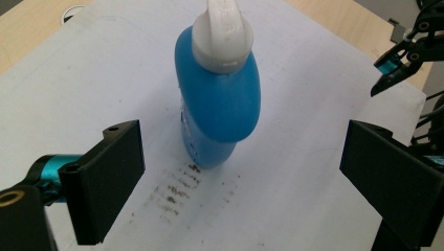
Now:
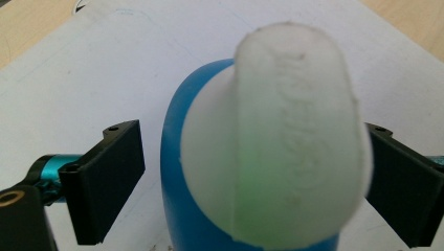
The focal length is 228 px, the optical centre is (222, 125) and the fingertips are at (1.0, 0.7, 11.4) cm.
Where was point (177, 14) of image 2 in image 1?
[151, 18]
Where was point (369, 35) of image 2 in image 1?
[294, 25]
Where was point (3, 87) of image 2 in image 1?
[13, 83]
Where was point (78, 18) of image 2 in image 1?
[69, 25]
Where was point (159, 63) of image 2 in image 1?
[142, 55]
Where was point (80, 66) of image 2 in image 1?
[77, 62]
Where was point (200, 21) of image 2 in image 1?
[170, 22]
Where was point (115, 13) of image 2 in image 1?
[100, 19]
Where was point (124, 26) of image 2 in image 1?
[109, 29]
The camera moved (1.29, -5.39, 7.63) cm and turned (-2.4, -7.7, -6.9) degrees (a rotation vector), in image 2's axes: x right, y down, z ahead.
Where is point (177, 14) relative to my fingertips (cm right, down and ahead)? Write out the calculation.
Match in image 1: (151, 18)
Lens distortion: small
Without the rotation = (151, 18) rotated by (2.4, 7.7, 6.9) degrees = (196, 3)
Parallax in x = 196 - 177 = 19 px
Pixels from centre = 196 - 222 = -26 px
Depth = (focal length * move right - pixels from centre * move ahead) / parallax = (228 * 1.29 - (-26) * 7.63) / 19 = (294.12 - (-198.38)) / 19 = 492.5 / 19 = 25.9 cm
Right of the camera: about -5.1 cm
Down from the camera: about -12.8 cm
Offset = (right, down, depth) - fingertips = (-5.1, -12.8, 25.9) - (1.0, 0.7, 11.4) = (-6.1, -13.5, 14.5) cm
Would closing now pinch that exact spot? no
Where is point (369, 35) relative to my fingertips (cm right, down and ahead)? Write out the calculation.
Match in image 1: (294, 25)
Lens distortion: small
Without the rotation = (294, 25) rotated by (2.4, 7.7, 6.9) degrees = (345, 19)
Parallax in x = 345 - 369 = -24 px
Pixels from centre = 345 - 222 = 123 px
Depth = (focal length * move right - pixels from centre * move ahead) / parallax = (228 * 1.29 - 123 * 7.63) / (-24) = (294.12 - 938.49) / (-24) = -644.37 / (-24) = 26.8 cm
Right of the camera: about 17.5 cm
Down from the camera: about -10.8 cm
Offset = (right, down, depth) - fingertips = (17.5, -10.8, 26.8) - (1.0, 0.7, 11.4) = (16.5, -11.5, 15.4) cm
Would closing now pinch that exact spot? no
